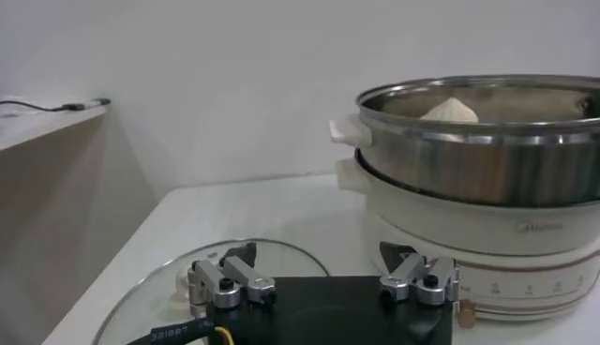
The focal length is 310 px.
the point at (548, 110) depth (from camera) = 0.422 m
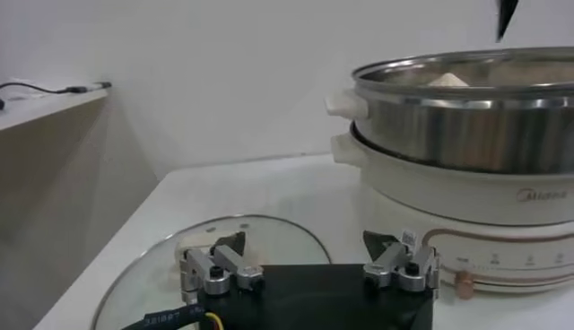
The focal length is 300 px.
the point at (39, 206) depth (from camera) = 0.771 m
